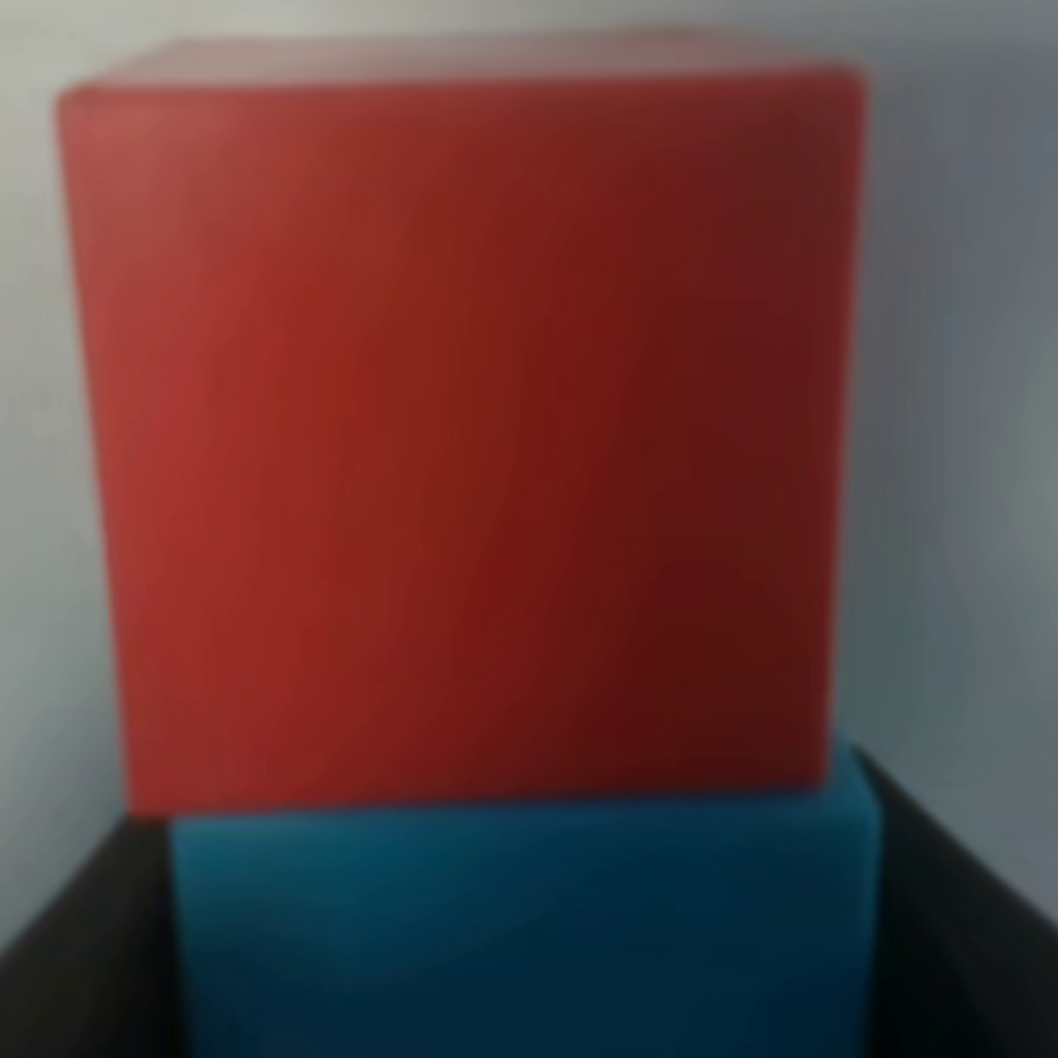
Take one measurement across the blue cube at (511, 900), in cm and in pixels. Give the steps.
Physical size ≈ 4.4 cm
Opposite edges: (178, 900), (873, 900)
Size in the image = 873 - 178 = 695 px
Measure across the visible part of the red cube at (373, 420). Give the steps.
Physical size ≈ 4.3 cm
Opposite edges: (97, 432), (842, 400)
Size in the image = √((842 - 97)² + (432 - 400)²) = 746 px
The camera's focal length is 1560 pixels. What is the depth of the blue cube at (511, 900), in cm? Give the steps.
Distance = focal length × physical size / size in the image = 1560 × 4.4 / 695 = 9.9 cm
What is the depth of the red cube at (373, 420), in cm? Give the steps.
Distance = focal length × physical size / size in the image = 1560 × 4.3 / 746 = 9.0 cm
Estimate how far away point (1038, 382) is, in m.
0.134
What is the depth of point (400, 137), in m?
0.085
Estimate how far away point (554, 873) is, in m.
0.098
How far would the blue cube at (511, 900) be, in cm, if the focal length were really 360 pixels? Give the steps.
Distance = focal length × physical size / size in the image = 360 × 4.4 / 695 = 2.3 cm
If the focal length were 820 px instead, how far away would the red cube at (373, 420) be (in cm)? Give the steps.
Distance = focal length × physical size / size in the image = 820 × 4.3 / 746 = 4.7 cm
